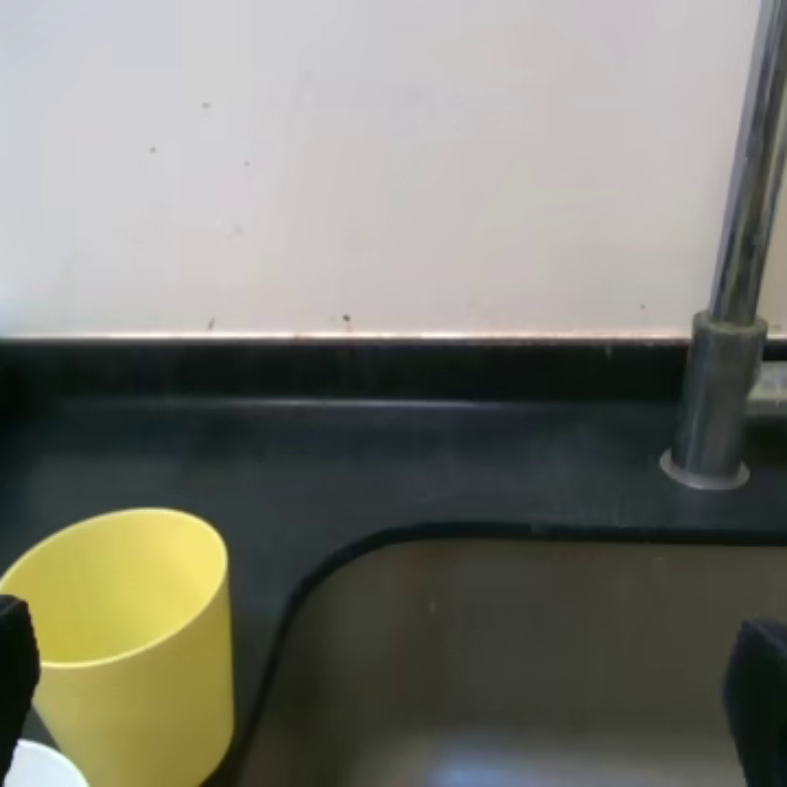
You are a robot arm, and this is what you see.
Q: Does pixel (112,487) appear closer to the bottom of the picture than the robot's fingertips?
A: no
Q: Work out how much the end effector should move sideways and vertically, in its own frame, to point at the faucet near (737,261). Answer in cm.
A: 17 centimetres to the right, 3 centimetres down
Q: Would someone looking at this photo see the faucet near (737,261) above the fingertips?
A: yes
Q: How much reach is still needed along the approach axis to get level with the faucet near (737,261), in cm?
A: 28 centimetres
